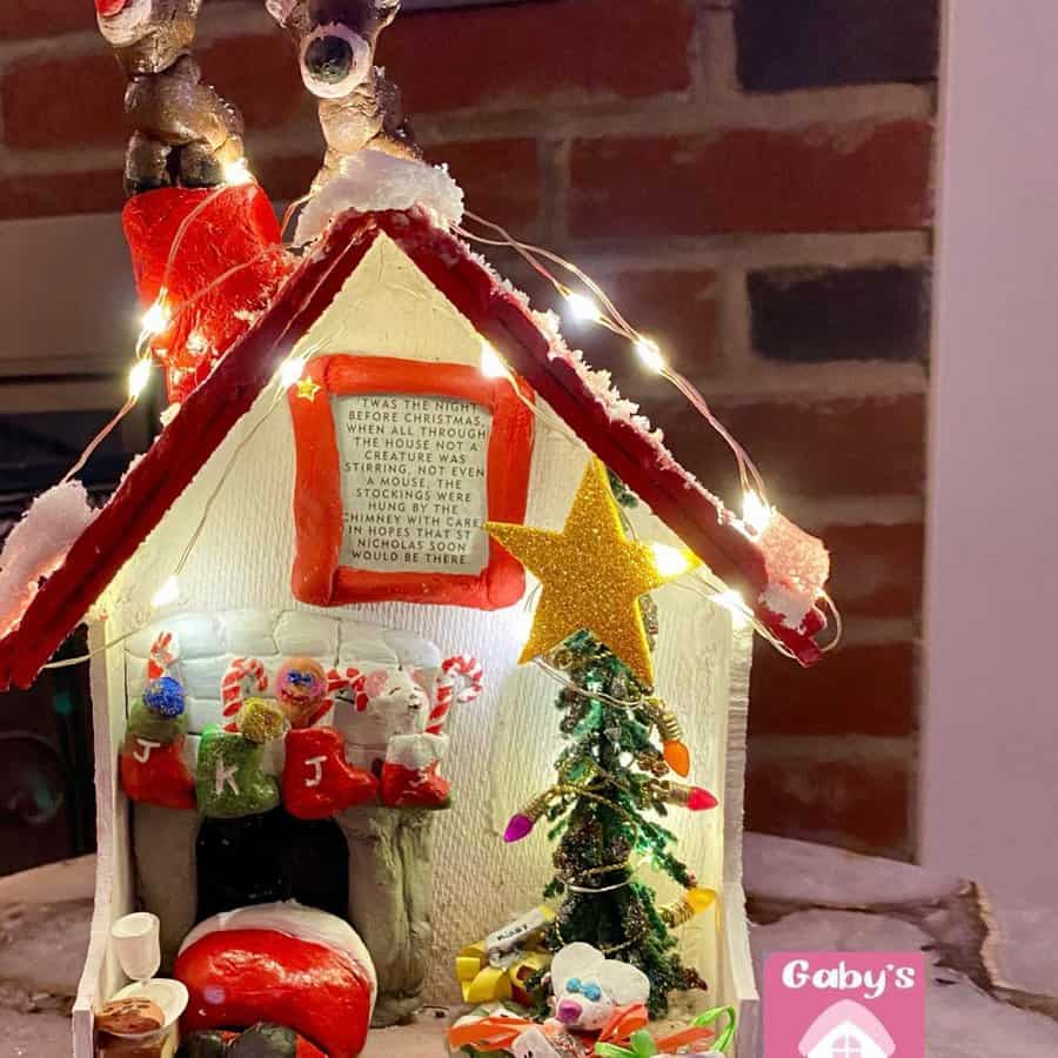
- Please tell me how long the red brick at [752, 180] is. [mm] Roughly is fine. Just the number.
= 195
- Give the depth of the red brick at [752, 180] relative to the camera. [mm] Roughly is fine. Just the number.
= 1181
